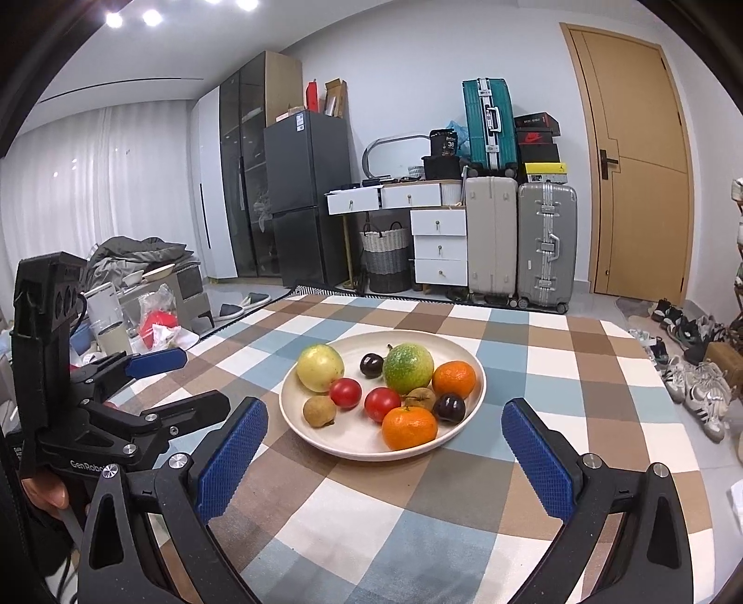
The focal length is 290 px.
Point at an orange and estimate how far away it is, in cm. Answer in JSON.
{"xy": [406, 426], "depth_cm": 19.1}
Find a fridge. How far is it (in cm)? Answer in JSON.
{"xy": [308, 162], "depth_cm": 178.5}
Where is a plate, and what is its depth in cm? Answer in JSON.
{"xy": [354, 437], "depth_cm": 22.5}
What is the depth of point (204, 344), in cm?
42.8
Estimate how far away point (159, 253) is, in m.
1.274
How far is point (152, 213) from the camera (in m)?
2.237
